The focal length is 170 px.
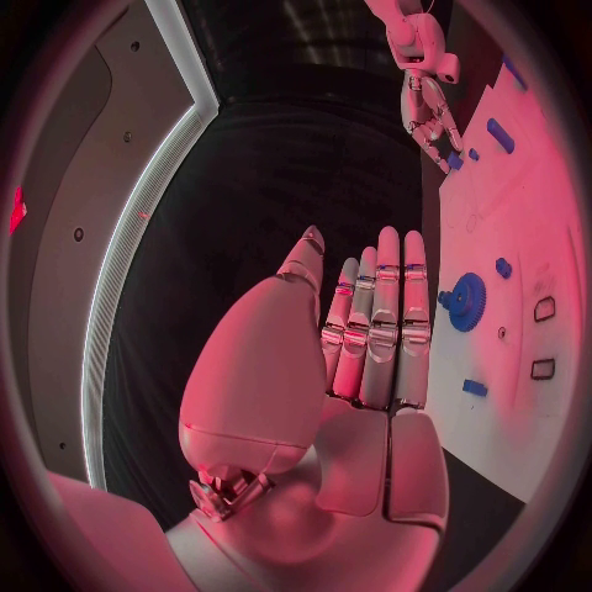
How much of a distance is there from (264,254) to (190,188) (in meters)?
0.812

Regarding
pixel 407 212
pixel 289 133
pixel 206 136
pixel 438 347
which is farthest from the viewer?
pixel 206 136

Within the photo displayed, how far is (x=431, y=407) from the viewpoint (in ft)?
0.538

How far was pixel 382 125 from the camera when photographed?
0.760m

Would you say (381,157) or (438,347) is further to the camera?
(381,157)

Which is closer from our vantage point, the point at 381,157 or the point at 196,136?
the point at 381,157

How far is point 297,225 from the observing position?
0.682 metres

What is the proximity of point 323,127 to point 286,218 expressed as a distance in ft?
1.973

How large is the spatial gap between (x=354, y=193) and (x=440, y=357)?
65.9 centimetres

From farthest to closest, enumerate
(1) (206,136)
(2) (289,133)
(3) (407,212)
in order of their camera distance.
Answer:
(1) (206,136), (2) (289,133), (3) (407,212)

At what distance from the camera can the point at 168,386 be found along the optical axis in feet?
2.094

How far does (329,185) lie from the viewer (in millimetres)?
701

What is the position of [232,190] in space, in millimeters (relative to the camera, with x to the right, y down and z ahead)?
(-366, -473, 817)

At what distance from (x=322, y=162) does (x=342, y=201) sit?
239mm

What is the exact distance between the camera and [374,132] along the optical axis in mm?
751

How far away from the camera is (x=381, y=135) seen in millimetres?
739

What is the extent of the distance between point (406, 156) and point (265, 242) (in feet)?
2.807

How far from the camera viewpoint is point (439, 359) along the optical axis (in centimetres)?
18.5

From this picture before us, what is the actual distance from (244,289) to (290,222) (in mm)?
296

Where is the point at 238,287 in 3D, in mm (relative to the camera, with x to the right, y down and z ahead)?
(-248, -30, 670)

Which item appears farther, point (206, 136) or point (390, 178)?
point (206, 136)

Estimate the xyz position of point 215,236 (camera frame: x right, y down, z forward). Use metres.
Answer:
(-0.420, -0.246, 0.765)

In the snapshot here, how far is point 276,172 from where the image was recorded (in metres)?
0.782
